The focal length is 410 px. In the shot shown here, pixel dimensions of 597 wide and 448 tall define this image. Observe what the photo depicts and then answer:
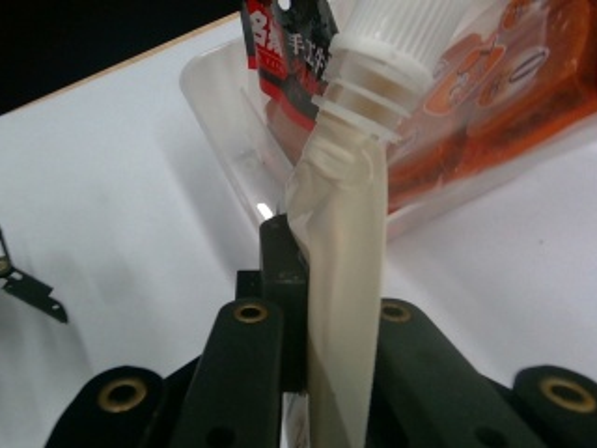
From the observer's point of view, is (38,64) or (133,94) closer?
(133,94)

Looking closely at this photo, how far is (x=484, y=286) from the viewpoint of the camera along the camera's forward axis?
0.263 metres

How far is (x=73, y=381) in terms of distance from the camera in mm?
244

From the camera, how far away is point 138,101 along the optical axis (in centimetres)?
37.3

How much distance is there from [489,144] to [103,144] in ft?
0.997

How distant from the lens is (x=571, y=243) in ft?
0.905

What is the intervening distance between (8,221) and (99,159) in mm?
90

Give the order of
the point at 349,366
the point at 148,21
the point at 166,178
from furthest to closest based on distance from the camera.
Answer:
the point at 148,21, the point at 166,178, the point at 349,366

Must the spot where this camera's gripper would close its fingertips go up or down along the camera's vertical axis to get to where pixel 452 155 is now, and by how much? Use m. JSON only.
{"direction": "up", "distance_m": 0.046}

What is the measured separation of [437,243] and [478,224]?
0.106ft

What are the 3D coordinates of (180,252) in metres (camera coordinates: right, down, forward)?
(-0.086, 0.021, 0.287)

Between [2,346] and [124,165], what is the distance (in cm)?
16.4

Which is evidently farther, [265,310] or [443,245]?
[443,245]

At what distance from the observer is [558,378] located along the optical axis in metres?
0.063

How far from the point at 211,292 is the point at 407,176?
0.482 ft

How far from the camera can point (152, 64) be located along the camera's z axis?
1.317ft

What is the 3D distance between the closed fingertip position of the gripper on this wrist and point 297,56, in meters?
0.122

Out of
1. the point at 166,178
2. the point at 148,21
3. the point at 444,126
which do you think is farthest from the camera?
the point at 148,21

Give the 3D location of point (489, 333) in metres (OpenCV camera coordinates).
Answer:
(0.112, 0.064, 0.249)

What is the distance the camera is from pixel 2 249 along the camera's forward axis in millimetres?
213

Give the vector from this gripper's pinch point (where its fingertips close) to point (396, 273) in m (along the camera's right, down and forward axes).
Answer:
(0.065, 0.024, 0.157)

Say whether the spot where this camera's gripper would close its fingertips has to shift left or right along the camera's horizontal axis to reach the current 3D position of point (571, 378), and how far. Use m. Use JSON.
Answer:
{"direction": "right", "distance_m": 0.042}

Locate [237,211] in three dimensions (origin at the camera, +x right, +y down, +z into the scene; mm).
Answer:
(-46, -9, 302)

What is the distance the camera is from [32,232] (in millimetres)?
305

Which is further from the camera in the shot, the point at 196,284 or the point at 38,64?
the point at 38,64

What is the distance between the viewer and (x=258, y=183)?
314 mm

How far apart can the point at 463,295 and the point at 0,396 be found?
0.301 meters
